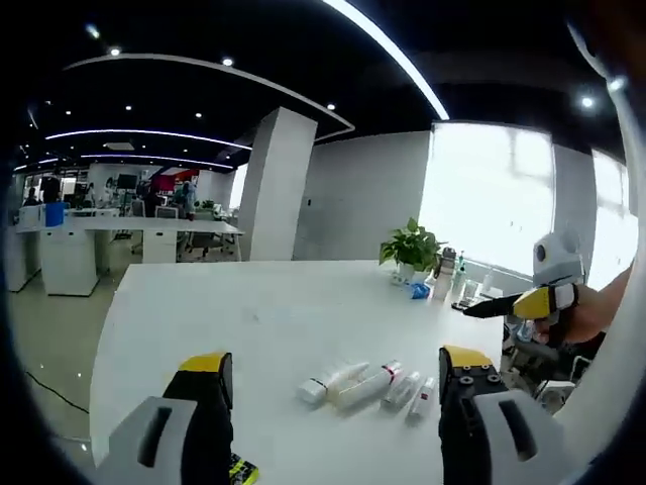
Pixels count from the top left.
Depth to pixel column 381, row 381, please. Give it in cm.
33 cm
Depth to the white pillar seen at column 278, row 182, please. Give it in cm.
268 cm
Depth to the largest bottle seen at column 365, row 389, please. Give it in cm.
31 cm
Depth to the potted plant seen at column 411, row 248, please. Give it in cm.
109 cm
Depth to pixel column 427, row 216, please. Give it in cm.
243 cm
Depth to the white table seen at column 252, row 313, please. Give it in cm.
56 cm
